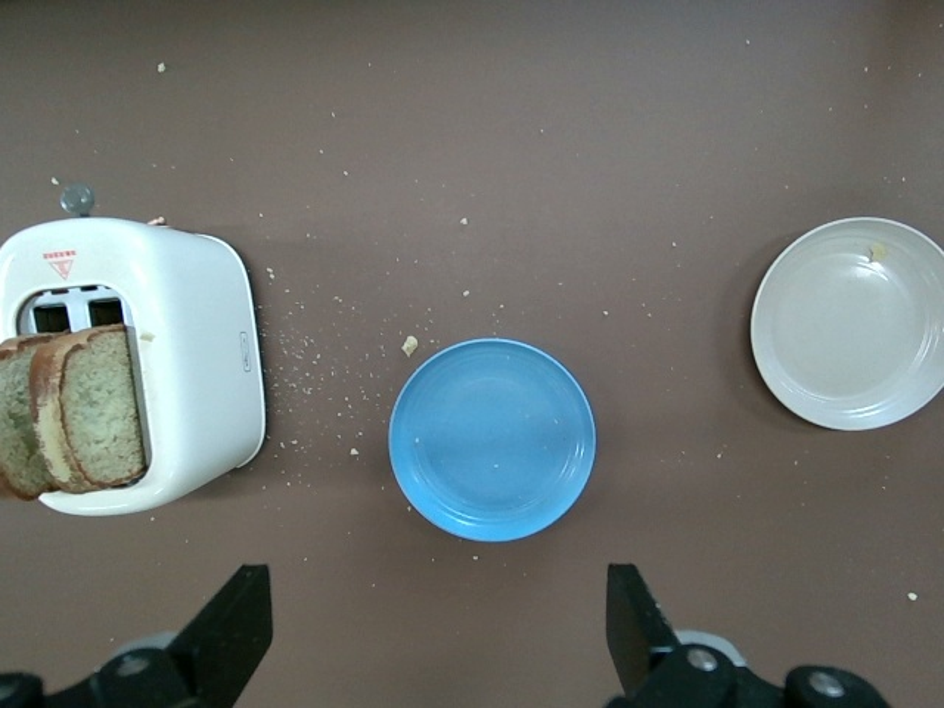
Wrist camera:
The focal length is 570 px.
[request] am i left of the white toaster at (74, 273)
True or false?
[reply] False.
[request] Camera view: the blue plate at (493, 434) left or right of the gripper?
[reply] Confirmed: right.
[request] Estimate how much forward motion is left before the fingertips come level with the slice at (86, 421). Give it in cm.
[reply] 20.5 cm forward.
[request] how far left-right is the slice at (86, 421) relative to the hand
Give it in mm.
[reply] From here, 244 mm to the left.
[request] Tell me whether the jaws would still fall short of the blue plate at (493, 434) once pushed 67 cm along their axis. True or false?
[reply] False.
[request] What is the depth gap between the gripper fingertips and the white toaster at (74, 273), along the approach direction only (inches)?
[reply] Around 9.9 in to go.
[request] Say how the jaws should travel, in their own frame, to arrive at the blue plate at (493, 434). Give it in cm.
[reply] Shift 2.6 cm to the right, 4.6 cm down and 39.7 cm forward.
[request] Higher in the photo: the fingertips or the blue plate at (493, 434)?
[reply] The blue plate at (493, 434) is higher in the photo.
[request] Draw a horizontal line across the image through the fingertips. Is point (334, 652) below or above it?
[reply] Point (334, 652) appears below the fingertips in the image.
